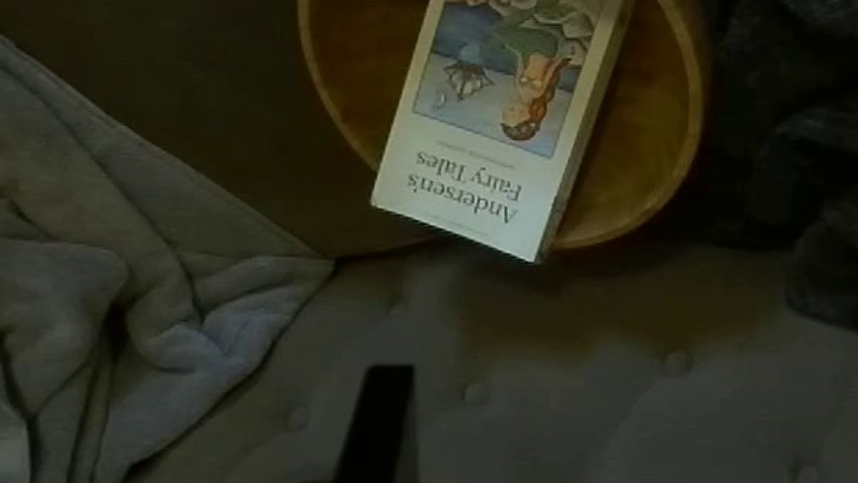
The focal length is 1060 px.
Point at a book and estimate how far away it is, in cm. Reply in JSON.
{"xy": [503, 88], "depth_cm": 70.9}
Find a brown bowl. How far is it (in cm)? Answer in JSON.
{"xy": [366, 2], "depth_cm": 72.3}
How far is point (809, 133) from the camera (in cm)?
65.6
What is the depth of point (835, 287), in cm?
71.9
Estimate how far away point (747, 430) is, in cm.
74.1
